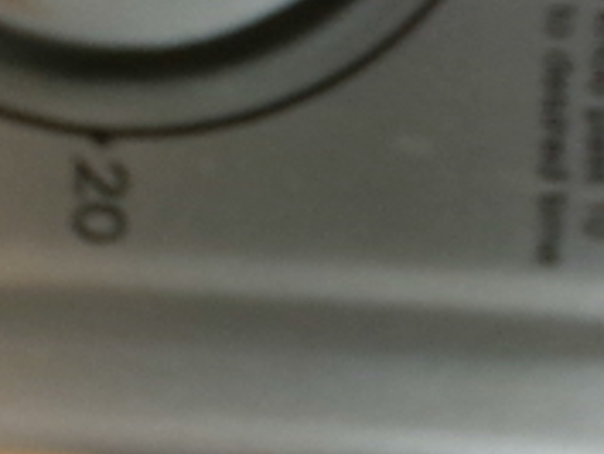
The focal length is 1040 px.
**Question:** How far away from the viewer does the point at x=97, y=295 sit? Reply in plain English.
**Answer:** Roughly 2.1 inches.

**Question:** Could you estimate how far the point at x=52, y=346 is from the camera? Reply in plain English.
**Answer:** Its depth is about 2.2 inches.

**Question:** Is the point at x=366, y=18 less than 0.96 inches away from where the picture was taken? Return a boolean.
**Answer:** False

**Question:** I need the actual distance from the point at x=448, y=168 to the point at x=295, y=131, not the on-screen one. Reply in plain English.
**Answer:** Around 0.3 inches, point to point.

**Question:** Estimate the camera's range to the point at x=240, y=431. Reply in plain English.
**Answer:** 2.2 inches.

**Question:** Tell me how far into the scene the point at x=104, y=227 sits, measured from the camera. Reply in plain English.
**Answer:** The point at x=104, y=227 sits about 2.1 inches away.

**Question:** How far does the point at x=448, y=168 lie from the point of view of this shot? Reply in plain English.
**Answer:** 2.1 inches, roughly.

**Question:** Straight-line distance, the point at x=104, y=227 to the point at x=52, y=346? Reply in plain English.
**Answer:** Best guess: 0.3 inches.

